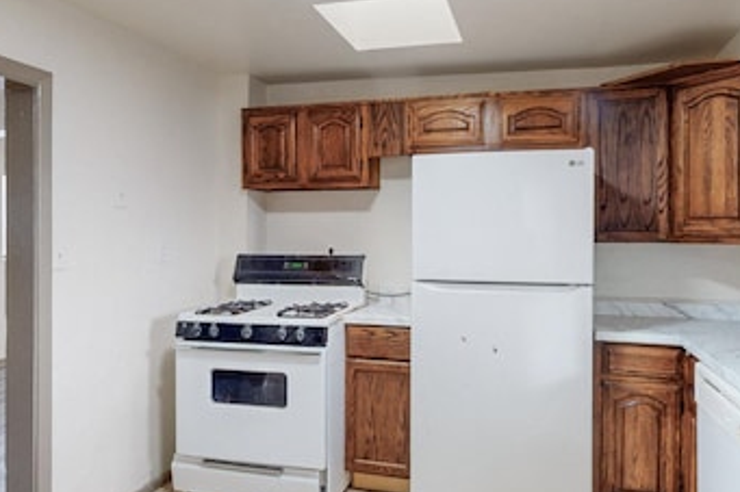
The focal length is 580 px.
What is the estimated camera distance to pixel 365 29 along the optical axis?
9.84ft

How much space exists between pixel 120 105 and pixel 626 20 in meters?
2.45

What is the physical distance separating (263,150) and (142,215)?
2.83ft

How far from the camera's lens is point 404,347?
118 inches

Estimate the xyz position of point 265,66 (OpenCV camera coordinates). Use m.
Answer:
(-0.62, -1.08, 3.47)

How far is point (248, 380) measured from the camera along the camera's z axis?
117 inches

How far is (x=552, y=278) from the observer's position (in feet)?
8.22

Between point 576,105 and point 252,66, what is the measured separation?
188cm

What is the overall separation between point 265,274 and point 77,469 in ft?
4.69

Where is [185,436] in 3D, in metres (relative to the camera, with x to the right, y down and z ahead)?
(-0.95, 0.99, 3.05)

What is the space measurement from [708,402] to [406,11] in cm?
215

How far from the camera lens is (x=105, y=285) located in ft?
9.20

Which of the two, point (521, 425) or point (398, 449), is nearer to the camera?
point (521, 425)

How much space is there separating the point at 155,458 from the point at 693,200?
306 centimetres

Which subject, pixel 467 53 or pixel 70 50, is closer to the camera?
pixel 70 50

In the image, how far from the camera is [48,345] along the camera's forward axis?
2.48 meters

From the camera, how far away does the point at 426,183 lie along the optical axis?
106 inches

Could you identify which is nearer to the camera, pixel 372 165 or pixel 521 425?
pixel 521 425

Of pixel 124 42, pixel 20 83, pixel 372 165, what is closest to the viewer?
pixel 20 83

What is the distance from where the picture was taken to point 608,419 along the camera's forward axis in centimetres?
263

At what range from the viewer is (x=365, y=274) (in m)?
3.65

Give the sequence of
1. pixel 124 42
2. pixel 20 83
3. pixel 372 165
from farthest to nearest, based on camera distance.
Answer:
pixel 372 165
pixel 124 42
pixel 20 83

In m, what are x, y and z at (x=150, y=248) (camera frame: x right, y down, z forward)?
(-1.16, 0.01, 3.11)
